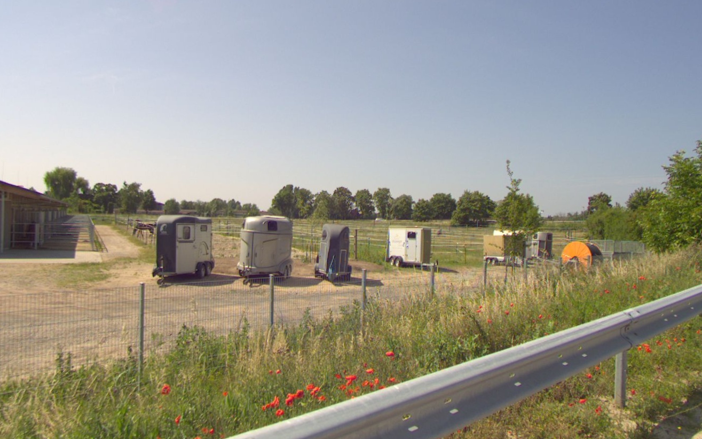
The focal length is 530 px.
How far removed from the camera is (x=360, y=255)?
38445mm

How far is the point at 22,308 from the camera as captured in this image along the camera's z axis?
1471cm

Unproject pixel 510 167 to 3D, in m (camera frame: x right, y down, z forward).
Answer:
(5.36, -1.69, 18.73)

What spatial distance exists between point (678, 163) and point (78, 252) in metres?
31.9

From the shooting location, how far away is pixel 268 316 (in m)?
15.6

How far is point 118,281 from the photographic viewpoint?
69.6 feet

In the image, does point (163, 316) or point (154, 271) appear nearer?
point (163, 316)

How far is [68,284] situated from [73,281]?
1.03m

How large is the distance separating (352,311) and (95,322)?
7120mm

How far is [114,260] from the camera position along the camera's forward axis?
93.3 feet

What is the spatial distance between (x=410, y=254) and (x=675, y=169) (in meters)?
16.5

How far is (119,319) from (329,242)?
474 inches

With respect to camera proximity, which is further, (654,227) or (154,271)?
(654,227)

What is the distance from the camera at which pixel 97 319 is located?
13.8 metres

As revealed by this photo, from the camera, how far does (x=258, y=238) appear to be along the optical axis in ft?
74.3

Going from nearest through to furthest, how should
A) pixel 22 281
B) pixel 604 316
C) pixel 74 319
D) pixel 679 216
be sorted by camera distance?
pixel 604 316
pixel 74 319
pixel 22 281
pixel 679 216

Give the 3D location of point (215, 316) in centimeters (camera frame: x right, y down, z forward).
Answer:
(-393, 271, 1497)

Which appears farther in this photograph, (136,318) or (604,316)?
(136,318)

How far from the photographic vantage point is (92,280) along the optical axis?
21.1 m

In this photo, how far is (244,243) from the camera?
22958 millimetres

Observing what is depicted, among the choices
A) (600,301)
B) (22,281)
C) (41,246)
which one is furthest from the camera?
(41,246)

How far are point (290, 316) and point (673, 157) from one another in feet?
54.3

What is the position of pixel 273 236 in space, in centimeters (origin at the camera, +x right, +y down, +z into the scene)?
(-347, 73, 2313)
